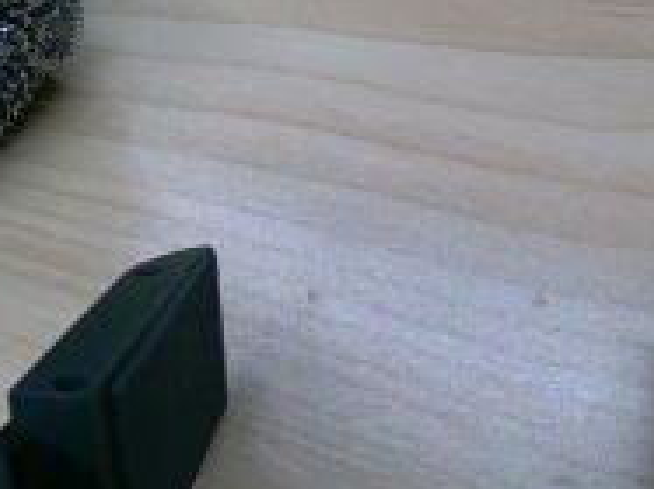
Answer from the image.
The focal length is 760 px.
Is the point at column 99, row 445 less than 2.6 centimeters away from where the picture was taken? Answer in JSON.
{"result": false}
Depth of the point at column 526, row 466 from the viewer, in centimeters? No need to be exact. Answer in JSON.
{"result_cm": 10}
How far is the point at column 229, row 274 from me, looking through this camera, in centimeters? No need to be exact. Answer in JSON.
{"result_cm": 12}
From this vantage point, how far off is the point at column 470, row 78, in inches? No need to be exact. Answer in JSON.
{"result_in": 5}
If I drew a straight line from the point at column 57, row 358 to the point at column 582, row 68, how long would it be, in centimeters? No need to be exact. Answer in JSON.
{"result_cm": 11}
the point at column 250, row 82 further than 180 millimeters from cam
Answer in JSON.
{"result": false}
